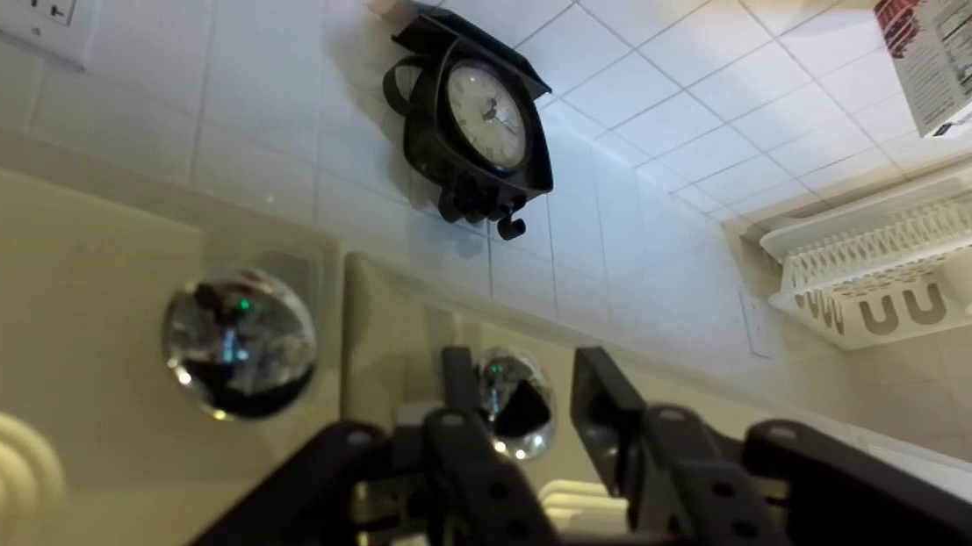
In the real world, how wide is the round knob at 240,332 (inches)? Leave out the unit. 1.2
Looking at this photo, what's the depth of the round knob at 240,332 (inches)? Leave out the unit. 5.0
How distant is the round knob at 240,332 from the clock at 474,141 (inches)? Leave out the unit. 22.6
i need the depth for the clock at 474,141
Report lengths in inches. Leave out the unit. 26.1
